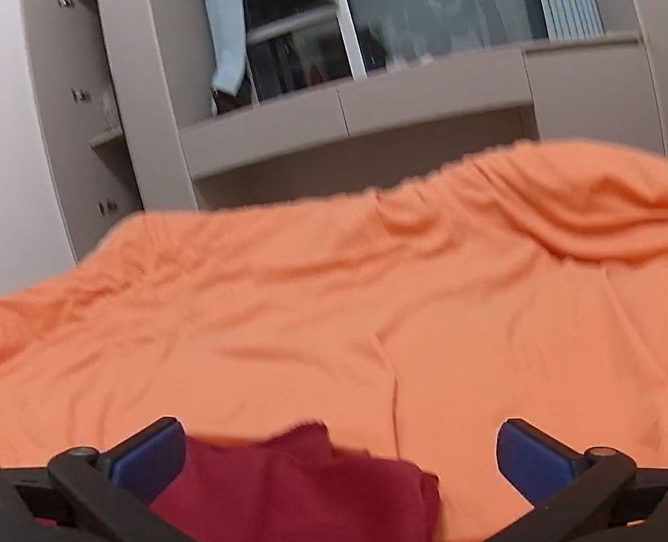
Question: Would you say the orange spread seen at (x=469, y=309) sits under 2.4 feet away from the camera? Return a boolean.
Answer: True

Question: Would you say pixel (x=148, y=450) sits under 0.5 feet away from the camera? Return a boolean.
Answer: True

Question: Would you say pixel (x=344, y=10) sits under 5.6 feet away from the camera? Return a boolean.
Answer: False

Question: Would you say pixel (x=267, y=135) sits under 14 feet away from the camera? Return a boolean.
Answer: True

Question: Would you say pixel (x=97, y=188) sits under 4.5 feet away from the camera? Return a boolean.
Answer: False

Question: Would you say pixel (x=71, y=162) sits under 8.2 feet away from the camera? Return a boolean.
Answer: True

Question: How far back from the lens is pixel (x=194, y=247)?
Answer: About 3.9 feet

